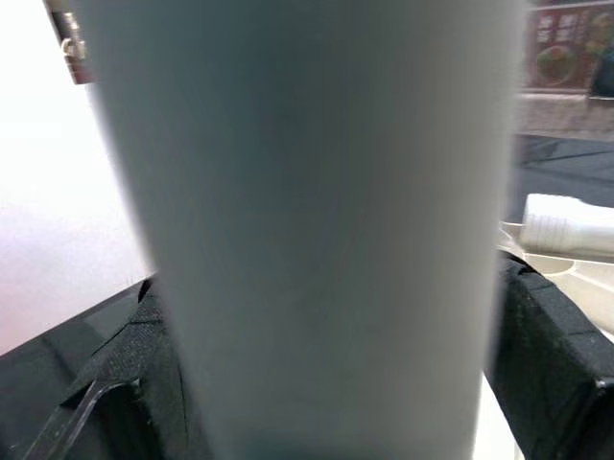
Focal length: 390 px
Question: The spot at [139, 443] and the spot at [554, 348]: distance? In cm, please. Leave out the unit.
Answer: 7.0

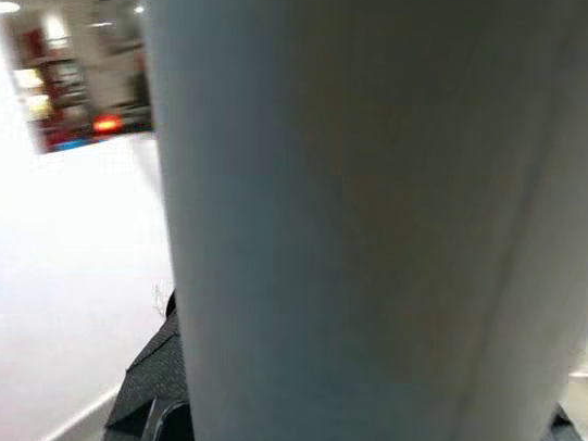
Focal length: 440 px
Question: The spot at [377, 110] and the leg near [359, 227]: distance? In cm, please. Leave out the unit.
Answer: 1.2

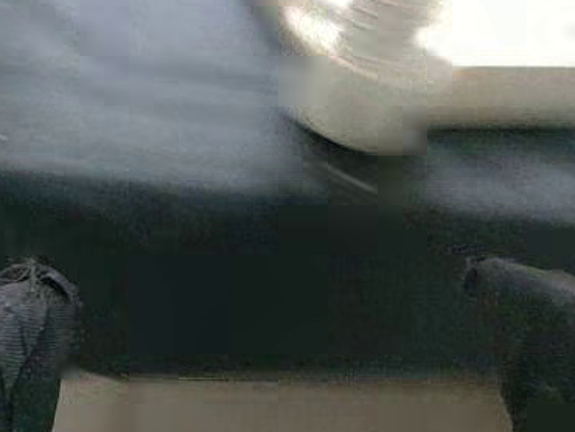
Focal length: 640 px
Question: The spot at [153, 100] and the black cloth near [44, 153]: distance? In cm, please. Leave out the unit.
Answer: 5.6

